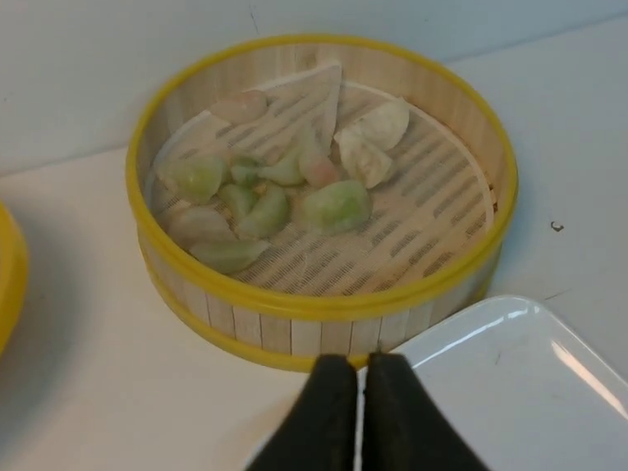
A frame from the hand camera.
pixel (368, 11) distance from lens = 23.4 in
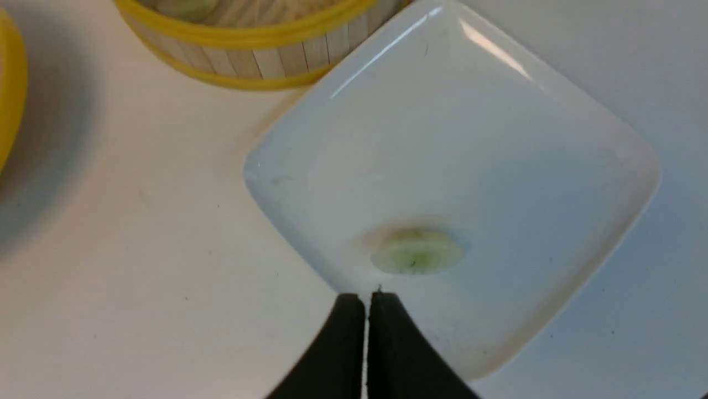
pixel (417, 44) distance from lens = 15.9 in
